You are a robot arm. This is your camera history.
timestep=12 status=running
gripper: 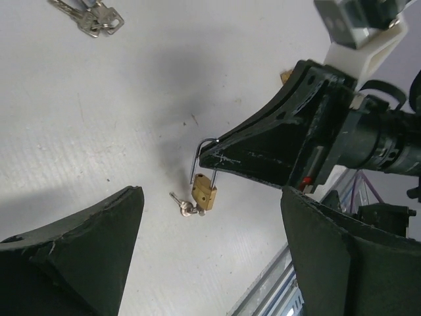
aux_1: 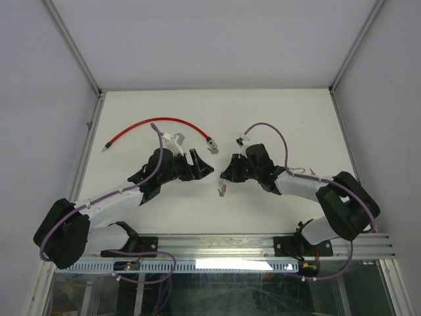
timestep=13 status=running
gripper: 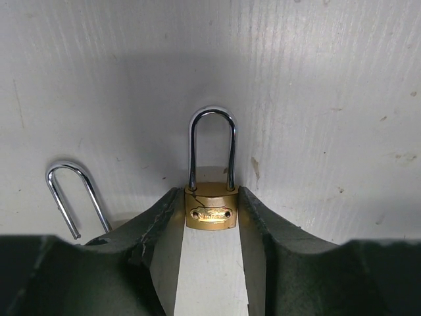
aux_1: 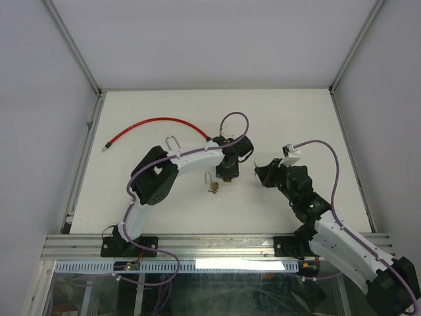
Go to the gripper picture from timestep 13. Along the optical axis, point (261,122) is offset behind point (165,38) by 22 millimeters.
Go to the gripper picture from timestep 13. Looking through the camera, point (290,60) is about 115 millimeters away.
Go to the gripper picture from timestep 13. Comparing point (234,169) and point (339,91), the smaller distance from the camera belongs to point (339,91).
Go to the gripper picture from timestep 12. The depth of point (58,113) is 198 millimeters.
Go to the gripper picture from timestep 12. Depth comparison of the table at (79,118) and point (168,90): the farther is point (168,90).
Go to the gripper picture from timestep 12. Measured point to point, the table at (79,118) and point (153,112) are 71 millimeters apart.
